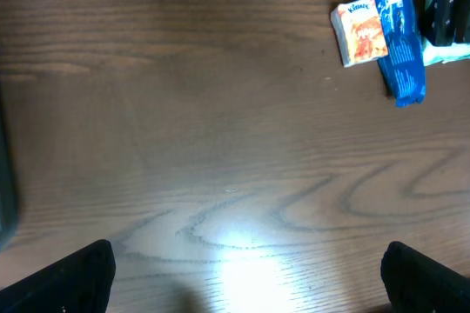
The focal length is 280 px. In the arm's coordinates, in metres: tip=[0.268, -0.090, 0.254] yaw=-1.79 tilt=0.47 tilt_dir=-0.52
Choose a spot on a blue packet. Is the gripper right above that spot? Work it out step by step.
Blue packet: pixel (402, 65)
Going straight down, the gripper lands at: (213, 181)
Error right in the image ≈ 0.233 m
Error up in the image ≈ 0.148 m
Image right, in the arm's axes = (cos(yaw), sin(yaw)) = (cos(-1.79), sin(-1.79)) = (-0.217, -0.976)
Image up, in the arm's axes = (-sin(yaw), cos(yaw)) = (0.976, -0.217)
Move = error right × image right + error up × image up = 0.233 × (-0.217, -0.976) + 0.148 × (0.976, -0.217) = (0.094, -0.260) m
New position = tip + move = (0.268, -0.090) + (0.094, -0.260) = (0.362, -0.350) m
Length of the move = √(0.094² + (-0.260)²) = 0.276 m
Lined up (within 0.02 m)? 0.276 ≥ 0.02, so no
